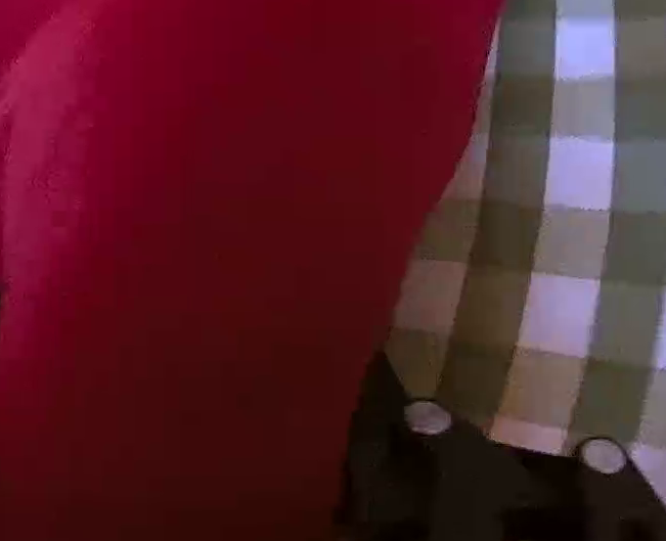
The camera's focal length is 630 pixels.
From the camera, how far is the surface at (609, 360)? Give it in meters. 0.101
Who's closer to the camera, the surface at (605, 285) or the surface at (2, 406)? surface at (2, 406)
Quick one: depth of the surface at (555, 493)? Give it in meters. 0.078
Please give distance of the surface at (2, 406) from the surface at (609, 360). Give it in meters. 0.097
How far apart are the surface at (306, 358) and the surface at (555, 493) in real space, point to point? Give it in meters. 0.043
